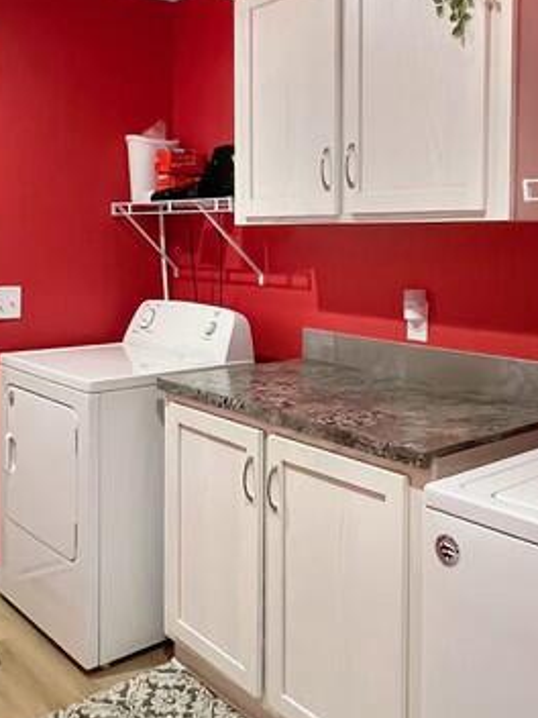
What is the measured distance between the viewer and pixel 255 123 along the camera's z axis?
2.56 metres

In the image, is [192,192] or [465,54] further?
[192,192]

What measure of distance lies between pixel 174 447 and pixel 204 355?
499 mm

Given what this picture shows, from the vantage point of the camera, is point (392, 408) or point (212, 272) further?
point (212, 272)

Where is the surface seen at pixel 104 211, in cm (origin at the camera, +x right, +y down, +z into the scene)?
(-65, -59, 335)

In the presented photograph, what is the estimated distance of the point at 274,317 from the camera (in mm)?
3019

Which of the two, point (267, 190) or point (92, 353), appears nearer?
point (267, 190)

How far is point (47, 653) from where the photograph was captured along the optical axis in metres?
2.70

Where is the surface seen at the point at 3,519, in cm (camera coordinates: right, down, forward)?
(-97, 59, 306)

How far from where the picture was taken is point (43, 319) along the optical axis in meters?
3.22

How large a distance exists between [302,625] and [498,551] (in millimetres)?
834

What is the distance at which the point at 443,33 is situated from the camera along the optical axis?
1.98 meters

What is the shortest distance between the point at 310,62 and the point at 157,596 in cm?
171

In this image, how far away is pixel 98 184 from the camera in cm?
333

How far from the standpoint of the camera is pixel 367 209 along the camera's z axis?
2215 mm

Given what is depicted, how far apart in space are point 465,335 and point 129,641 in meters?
1.42

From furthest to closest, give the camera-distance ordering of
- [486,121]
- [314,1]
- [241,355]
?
[241,355], [314,1], [486,121]

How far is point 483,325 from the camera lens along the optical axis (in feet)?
7.49

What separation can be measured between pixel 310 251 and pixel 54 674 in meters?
1.58

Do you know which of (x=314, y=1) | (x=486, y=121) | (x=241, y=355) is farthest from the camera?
(x=241, y=355)

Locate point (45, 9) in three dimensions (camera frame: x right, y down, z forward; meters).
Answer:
(-0.82, -1.29, 3.14)

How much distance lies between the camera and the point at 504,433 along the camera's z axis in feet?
5.94

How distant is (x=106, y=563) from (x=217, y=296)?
3.90 feet
